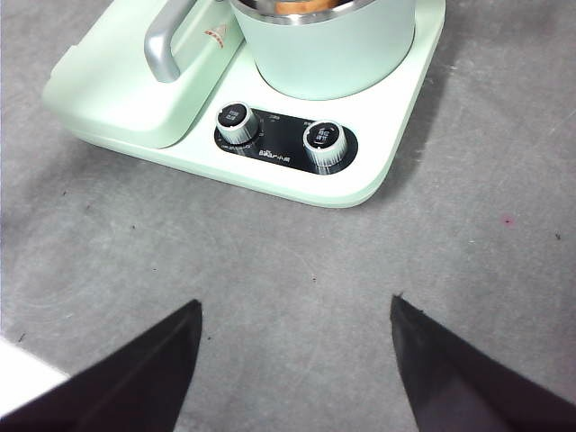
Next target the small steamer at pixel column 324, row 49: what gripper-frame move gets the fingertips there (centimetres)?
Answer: Right: 2.2 cm, up: 7.7 cm, forward: 23.5 cm.
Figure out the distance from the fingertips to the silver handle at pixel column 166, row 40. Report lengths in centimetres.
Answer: 30.8 cm.
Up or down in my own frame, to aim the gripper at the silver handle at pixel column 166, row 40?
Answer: Up.
